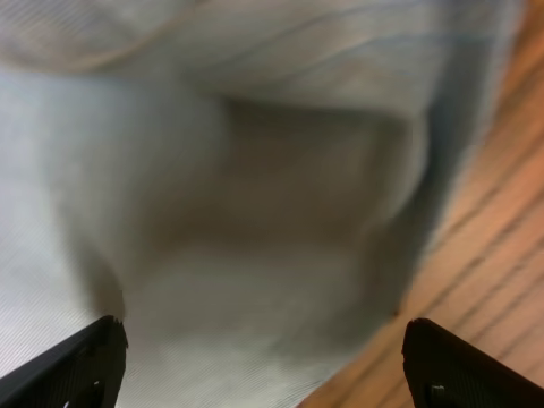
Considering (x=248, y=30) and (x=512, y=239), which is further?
(x=512, y=239)

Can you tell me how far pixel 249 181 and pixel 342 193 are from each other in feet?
0.076

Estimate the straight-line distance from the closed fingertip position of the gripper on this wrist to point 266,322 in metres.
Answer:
0.013

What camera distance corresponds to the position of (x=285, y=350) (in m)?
0.112

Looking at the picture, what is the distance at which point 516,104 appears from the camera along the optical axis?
84 mm

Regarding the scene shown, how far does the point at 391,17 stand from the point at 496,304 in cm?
8.4

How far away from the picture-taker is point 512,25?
7.7 centimetres

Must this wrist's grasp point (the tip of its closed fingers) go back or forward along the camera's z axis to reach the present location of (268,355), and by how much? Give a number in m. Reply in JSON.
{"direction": "forward", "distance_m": 0.018}

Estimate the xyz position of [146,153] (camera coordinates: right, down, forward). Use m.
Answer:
(-0.030, -0.012, 0.087)

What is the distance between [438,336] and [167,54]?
3.33 inches

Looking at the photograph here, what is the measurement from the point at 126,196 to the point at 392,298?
0.255 ft

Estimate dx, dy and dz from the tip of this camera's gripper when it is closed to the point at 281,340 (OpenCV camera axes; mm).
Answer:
(5, 7, 16)

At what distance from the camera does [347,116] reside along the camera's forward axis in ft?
0.277

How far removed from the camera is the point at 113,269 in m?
0.100

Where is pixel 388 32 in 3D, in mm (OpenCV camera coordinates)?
(24, -36, 77)

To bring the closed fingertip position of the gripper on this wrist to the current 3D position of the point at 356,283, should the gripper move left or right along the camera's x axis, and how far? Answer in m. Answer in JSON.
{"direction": "right", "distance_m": 0.026}

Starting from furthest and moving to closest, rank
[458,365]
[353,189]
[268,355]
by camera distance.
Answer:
[268,355], [353,189], [458,365]

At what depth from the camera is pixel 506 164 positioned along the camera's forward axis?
0.295 feet

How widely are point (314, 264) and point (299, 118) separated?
0.040 metres

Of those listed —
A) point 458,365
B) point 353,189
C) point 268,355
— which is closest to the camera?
point 458,365

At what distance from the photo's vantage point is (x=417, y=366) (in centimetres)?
8.9

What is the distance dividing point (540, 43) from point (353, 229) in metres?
0.057

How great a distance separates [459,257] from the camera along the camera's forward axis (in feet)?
0.329

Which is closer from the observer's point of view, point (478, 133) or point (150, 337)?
point (478, 133)

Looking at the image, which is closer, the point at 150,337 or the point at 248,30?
the point at 248,30

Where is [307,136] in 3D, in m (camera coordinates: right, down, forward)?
(0.008, -0.016, 0.086)

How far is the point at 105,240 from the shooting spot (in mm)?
97
